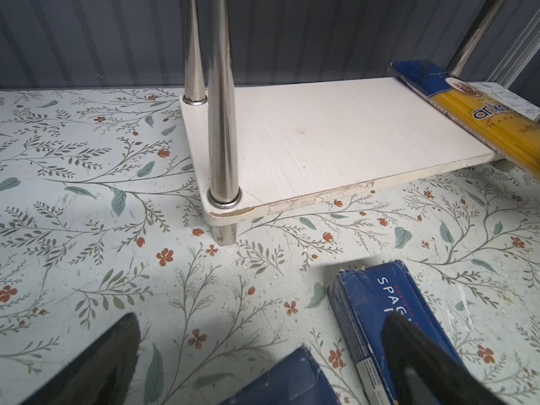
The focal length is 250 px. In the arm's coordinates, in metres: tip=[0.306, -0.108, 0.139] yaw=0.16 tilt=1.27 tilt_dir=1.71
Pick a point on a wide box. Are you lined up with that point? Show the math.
Wide box: pixel (289, 384)
Spot straight below the gripper: (245, 392)
Gap right in the picture ≈ 0.020 m
Gap up in the picture ≈ -0.007 m (measured parallel to the ground, though from here the point appears above the landing spot)
Picture right, in the arm's axes = (cos(yaw), sin(yaw)) = (cos(0.16), sin(0.16)) = (0.987, 0.159)
Picture up, in the arm's axes = (-sin(yaw), cos(yaw)) = (-0.159, 0.987)
Move = gap right × picture right + gap up × picture up = 0.020 × (0.987, 0.159) + (-0.007) × (-0.159, 0.987) = (0.021, -0.004) m
Target = tip + move = (0.306, -0.108) + (0.021, -0.004) = (0.327, -0.112) m
Length of the move = √(0.021² + (-0.004)²) = 0.021 m
Lined up (within 0.02 m)? 0.021 ≥ 0.02, so no
